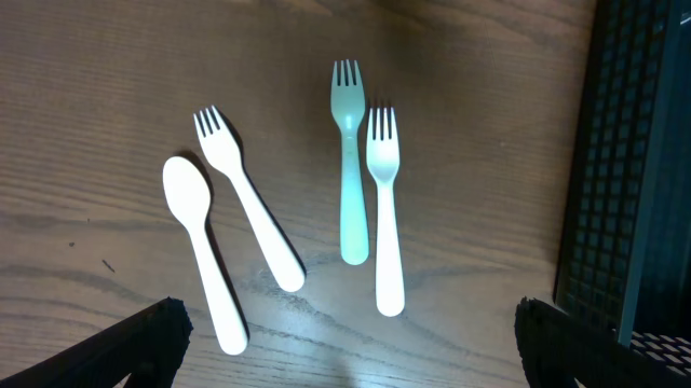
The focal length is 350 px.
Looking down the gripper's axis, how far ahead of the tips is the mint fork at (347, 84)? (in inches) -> approx. 8.3 inches
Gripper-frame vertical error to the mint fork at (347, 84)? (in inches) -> 1.2 inches up
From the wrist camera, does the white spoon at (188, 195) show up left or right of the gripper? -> left
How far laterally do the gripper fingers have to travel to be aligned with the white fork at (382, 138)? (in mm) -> 27 millimeters right
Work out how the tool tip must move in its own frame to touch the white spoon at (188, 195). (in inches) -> 4.9 inches left, 1.9 inches down, 6.8 inches forward
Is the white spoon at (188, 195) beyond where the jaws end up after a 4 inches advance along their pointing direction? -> yes
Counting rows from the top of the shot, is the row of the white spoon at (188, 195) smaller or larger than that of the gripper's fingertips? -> smaller
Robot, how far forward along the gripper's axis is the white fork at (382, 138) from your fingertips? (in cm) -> approx. 19.4 centimeters
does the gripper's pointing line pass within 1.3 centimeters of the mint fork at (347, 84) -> no
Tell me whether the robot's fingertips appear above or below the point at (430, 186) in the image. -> below
